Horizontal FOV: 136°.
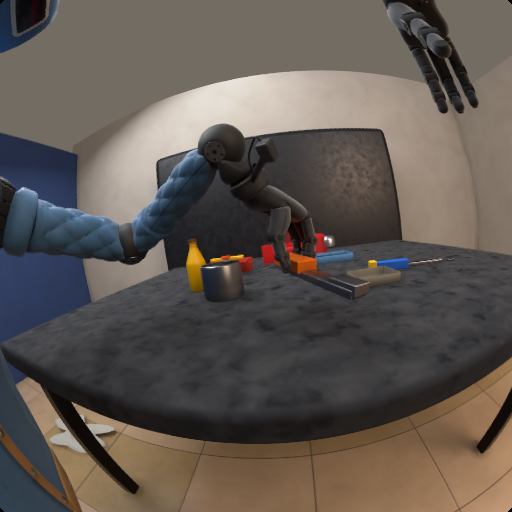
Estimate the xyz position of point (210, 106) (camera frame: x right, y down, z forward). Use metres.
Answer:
(-0.455, -1.495, 1.775)

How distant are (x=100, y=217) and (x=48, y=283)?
2295mm

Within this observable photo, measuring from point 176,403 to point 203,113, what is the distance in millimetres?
2295

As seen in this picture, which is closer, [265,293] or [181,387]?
[181,387]

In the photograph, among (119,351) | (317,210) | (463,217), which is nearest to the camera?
(119,351)

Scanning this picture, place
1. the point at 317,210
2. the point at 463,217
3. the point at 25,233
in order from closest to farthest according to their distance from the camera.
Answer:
the point at 25,233
the point at 317,210
the point at 463,217

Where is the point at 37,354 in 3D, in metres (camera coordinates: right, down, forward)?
(-0.441, 0.199, 0.242)

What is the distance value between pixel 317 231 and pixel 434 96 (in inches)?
55.96

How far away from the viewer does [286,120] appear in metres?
1.733

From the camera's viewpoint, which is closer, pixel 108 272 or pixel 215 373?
pixel 215 373

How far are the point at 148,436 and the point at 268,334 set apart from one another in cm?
110.3

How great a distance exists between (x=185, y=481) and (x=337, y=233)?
1.755 m

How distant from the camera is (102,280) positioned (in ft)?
6.963

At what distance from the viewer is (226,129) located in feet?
0.848

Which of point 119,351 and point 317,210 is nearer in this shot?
point 119,351

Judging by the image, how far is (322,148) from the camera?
146.1 cm

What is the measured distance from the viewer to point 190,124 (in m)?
1.816

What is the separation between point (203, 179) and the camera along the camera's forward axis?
0.299 meters

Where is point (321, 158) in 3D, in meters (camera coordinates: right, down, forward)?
(0.495, -0.737, 1.473)

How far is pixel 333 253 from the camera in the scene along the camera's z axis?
953mm

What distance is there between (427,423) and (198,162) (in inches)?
51.23

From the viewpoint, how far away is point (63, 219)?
0.250 meters

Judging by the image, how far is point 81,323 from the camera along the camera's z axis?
432 millimetres
